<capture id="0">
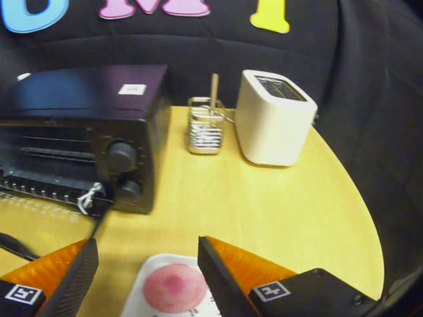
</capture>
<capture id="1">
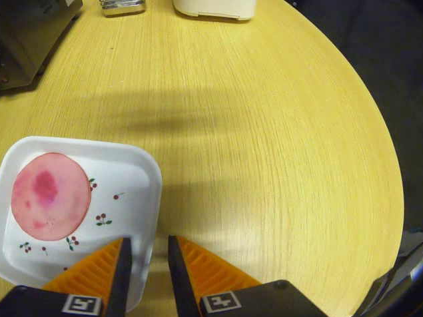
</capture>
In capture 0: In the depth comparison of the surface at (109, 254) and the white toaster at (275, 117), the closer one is the surface at (109, 254).
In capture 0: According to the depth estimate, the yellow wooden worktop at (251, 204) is 379 mm from the camera.
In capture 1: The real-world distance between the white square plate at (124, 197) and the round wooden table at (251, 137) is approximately 133 mm.
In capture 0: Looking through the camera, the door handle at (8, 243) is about 217 mm away.
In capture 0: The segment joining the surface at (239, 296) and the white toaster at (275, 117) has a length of 368 mm.
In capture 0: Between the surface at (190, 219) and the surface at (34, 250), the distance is 265 mm.
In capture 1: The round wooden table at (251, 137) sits 211 mm from the camera.
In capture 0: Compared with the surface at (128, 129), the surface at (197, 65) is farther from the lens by 495 mm.
